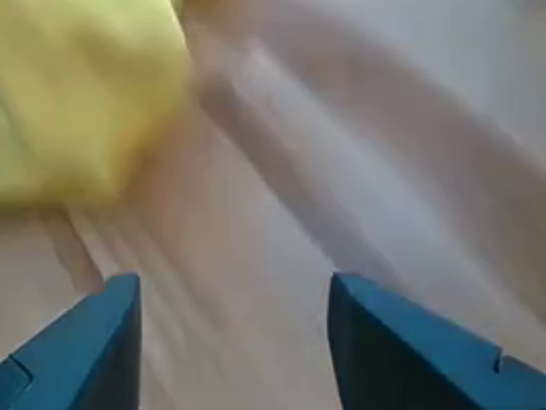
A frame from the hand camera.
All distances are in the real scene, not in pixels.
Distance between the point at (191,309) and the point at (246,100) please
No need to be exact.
Best guess: 108 mm.
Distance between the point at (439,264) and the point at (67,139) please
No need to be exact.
Best guess: 164 mm.
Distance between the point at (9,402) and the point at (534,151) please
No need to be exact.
Best guess: 258 mm.
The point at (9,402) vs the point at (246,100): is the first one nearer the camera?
yes
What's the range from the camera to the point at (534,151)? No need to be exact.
Roughly 280 mm from the viewpoint.
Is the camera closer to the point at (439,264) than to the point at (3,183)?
yes
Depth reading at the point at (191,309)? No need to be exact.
290 mm, roughly.
